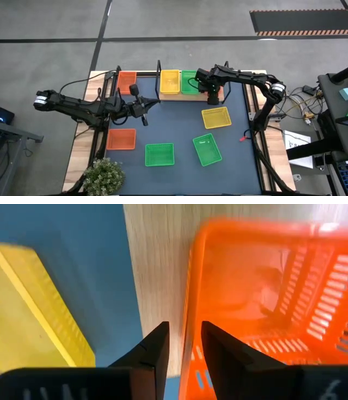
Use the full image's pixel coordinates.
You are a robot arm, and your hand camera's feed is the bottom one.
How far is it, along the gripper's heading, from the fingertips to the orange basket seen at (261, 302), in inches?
2.5 inches along the approach axis.
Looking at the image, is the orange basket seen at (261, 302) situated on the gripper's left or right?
Right, no doubt.
